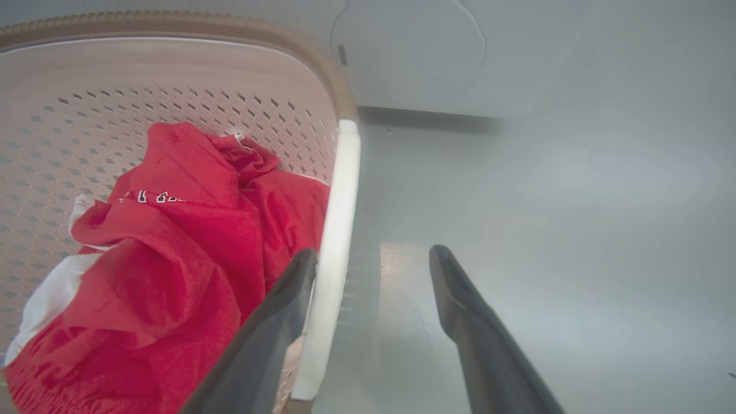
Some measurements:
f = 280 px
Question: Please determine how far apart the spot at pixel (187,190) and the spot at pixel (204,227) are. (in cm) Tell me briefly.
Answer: About 2.7 centimeters apart.

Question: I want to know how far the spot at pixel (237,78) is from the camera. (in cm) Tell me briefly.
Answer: The spot at pixel (237,78) sits about 16.6 centimeters away.

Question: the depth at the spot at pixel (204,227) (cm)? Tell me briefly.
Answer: The spot at pixel (204,227) sits about 16.7 centimeters away.

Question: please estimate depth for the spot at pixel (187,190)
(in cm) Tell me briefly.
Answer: 17.2 centimeters, roughly.

